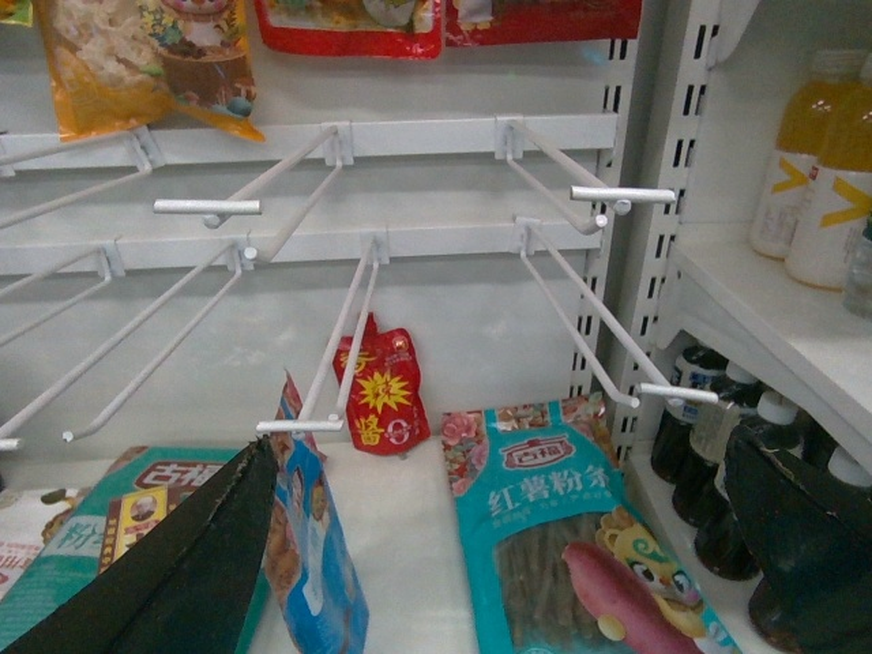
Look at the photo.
Input: Robot, how far forward along the gripper's pointing direction is the red pouch at [477, 21] from your fingertips? I need it in centimeters. Leave out the unit.
Output: 42.4
